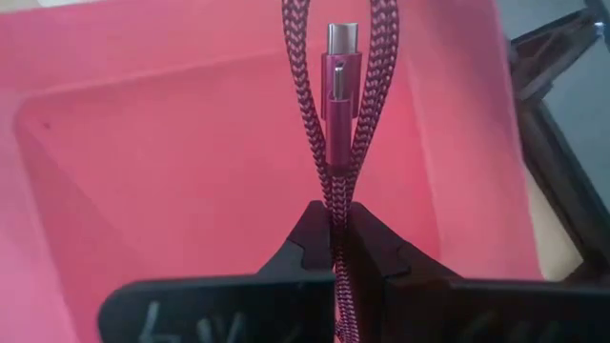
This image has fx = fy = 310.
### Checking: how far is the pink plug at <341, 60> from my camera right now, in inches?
~3.1 inches.

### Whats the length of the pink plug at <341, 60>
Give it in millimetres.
~39 millimetres.

